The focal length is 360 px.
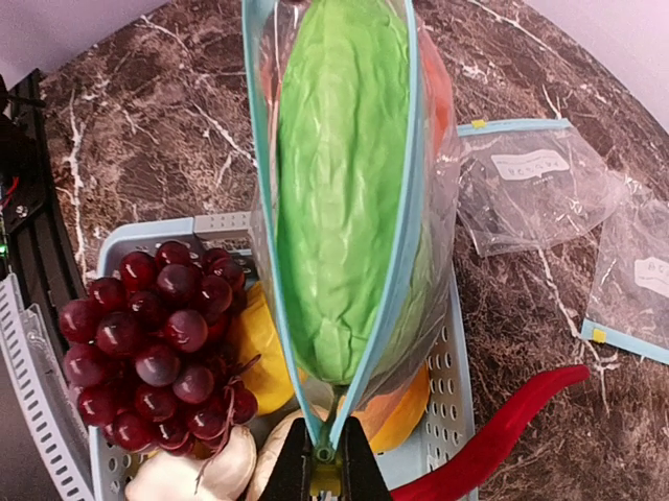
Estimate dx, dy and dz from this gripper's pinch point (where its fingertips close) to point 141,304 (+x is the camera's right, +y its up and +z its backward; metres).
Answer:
(-0.084, 0.028, -0.054)

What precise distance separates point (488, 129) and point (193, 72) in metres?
0.325

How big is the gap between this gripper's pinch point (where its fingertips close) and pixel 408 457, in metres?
0.170

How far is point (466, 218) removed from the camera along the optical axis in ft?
0.933

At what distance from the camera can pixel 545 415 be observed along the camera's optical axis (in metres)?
0.229

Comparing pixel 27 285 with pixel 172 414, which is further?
pixel 27 285

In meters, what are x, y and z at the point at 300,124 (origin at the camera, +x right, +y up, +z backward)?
(-0.006, 0.029, -0.079)

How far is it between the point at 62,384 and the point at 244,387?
0.201 m

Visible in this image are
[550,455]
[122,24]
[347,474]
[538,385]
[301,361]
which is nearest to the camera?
[347,474]

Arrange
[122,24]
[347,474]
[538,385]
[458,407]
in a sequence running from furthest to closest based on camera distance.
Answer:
[122,24] → [458,407] → [538,385] → [347,474]

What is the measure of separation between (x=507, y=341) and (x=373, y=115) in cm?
24.2

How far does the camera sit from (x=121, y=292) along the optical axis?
0.153 m

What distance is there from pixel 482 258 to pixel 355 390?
0.229 meters

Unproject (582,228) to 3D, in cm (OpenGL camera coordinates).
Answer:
(22.8, 2.1, -26.0)

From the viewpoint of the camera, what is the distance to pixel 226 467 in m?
0.173

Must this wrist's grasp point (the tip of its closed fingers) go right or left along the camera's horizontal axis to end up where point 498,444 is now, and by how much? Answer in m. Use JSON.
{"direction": "right", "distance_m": 0.080}

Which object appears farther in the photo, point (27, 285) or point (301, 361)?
point (27, 285)

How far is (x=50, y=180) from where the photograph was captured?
0.316m

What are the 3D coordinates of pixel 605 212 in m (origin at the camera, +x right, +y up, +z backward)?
(0.255, 0.036, -0.255)

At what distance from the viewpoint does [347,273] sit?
7.9 cm

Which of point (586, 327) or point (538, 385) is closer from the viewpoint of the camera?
point (538, 385)

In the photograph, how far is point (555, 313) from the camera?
257 millimetres

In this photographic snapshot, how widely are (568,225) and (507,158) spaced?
84 mm

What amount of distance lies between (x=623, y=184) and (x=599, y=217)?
0.074 meters

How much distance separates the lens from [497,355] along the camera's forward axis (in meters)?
0.248

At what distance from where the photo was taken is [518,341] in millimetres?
251

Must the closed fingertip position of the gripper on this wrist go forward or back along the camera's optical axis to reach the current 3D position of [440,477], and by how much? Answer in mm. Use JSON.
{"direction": "forward", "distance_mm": 50}
